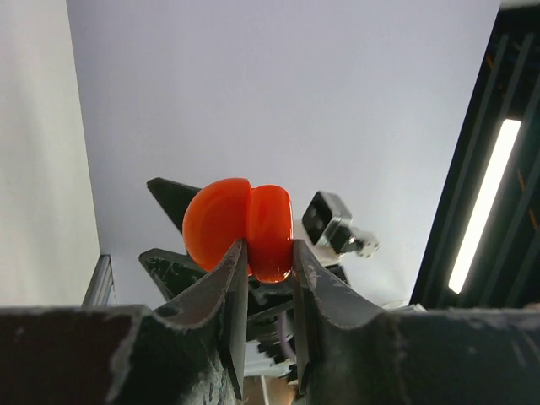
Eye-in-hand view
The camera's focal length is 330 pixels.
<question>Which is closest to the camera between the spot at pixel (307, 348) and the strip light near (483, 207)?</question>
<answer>The spot at pixel (307, 348)</answer>
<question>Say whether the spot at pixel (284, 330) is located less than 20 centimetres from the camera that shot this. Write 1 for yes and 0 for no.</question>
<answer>0</answer>
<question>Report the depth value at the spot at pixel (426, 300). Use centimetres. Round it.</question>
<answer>257 centimetres</answer>
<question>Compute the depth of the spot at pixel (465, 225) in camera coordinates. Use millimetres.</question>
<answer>2362 millimetres</answer>
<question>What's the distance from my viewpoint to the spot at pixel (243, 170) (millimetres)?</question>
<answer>754 millimetres</answer>
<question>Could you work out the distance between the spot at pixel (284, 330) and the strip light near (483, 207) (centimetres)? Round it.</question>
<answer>222 centimetres</answer>
